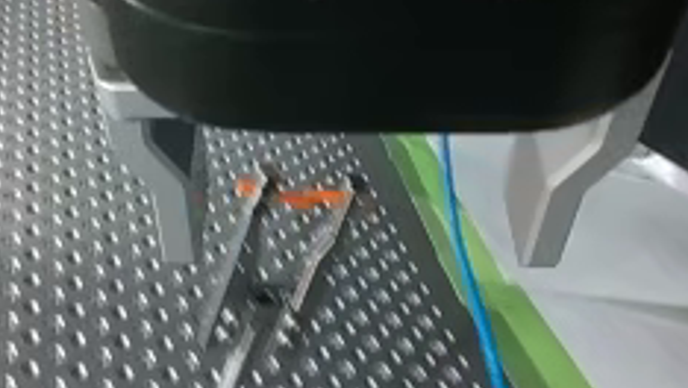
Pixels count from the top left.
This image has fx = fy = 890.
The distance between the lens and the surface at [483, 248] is 588 millimeters.
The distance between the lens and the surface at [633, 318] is 579 millimeters.
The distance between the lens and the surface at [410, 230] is 575 millimeters.
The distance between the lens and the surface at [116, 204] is 495 millimeters.
